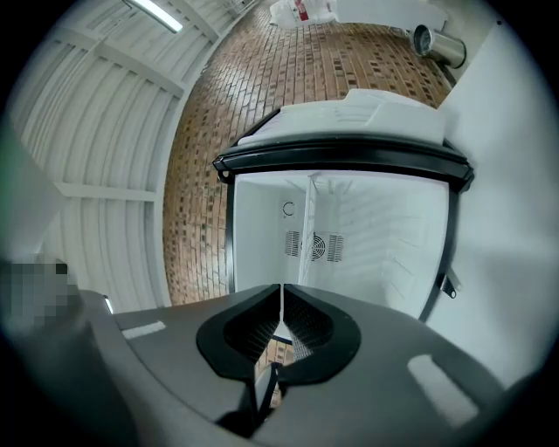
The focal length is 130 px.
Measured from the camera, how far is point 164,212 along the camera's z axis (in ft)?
3.340

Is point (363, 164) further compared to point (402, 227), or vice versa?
point (402, 227)

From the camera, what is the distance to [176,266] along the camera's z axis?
965 mm

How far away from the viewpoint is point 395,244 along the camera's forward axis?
1.002 ft

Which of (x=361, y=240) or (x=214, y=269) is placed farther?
(x=214, y=269)

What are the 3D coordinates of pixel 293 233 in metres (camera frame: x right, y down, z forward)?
(0.042, 0.042, 0.445)

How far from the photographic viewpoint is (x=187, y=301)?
94.7 cm

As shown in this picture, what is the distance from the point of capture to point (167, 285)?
108.2 cm

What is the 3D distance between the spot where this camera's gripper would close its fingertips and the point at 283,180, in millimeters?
201

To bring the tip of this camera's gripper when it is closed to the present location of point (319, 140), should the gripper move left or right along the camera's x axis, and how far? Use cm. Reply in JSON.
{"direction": "right", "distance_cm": 6.0}

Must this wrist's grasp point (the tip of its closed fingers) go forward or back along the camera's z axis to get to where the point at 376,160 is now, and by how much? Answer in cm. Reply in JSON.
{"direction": "forward", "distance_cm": 4.3}

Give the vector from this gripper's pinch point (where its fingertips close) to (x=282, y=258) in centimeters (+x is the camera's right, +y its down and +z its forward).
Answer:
(1.4, 8.3, 35.8)

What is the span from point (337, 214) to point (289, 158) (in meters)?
0.266

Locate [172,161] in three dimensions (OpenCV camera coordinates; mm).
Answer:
(-1028, -574, 979)

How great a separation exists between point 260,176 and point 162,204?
139.4 centimetres

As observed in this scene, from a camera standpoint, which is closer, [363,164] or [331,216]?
[363,164]

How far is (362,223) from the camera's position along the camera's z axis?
36.2cm

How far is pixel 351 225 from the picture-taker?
37.5 cm

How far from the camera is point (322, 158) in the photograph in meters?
0.175

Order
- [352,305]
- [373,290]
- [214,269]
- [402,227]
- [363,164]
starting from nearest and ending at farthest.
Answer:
[352,305] < [363,164] < [402,227] < [373,290] < [214,269]

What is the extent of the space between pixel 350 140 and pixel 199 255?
40.11 inches

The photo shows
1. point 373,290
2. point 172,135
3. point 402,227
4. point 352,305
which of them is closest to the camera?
point 352,305

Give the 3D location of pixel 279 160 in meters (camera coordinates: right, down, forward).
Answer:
(-0.001, -0.096, 0.196)

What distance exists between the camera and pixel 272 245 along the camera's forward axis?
0.433m

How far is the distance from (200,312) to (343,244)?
1.340ft

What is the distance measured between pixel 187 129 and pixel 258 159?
4.297ft

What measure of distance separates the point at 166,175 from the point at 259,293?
1.538 meters
